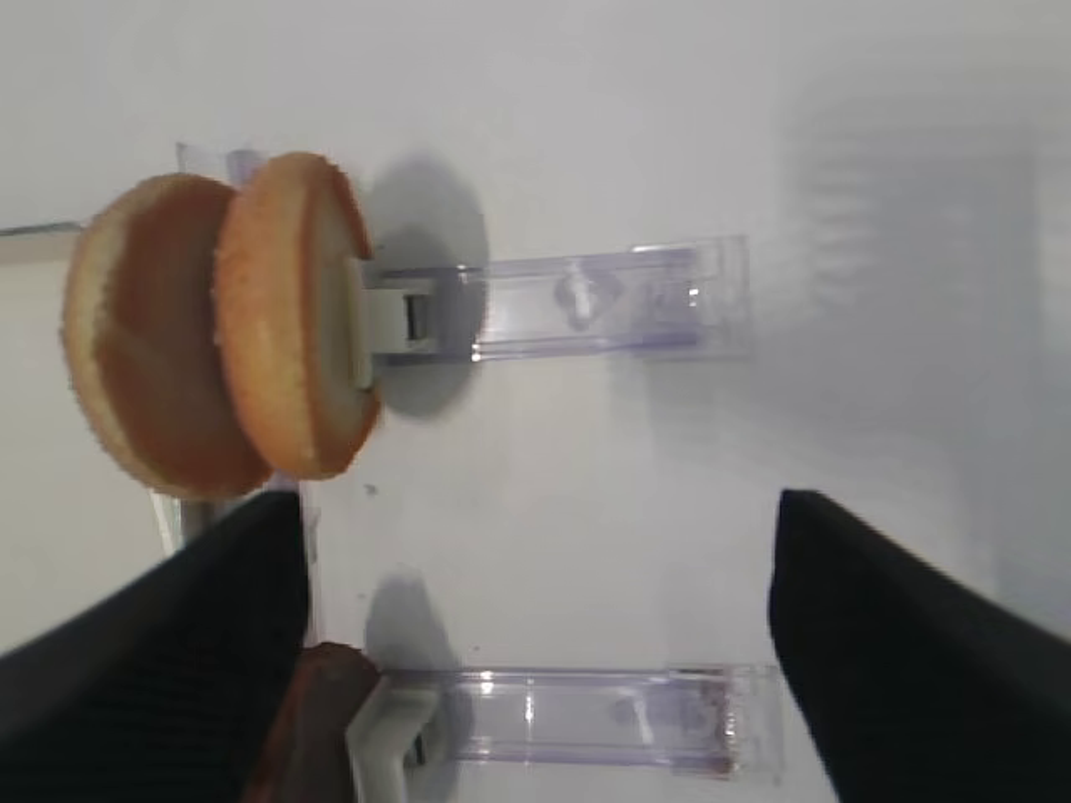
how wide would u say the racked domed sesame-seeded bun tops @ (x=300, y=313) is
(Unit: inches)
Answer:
Maybe 1.6 in.
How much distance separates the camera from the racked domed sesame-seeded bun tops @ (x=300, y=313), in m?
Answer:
About 0.195 m from the camera.
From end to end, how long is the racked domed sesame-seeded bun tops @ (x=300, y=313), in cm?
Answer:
Around 8.4 cm, longest side.
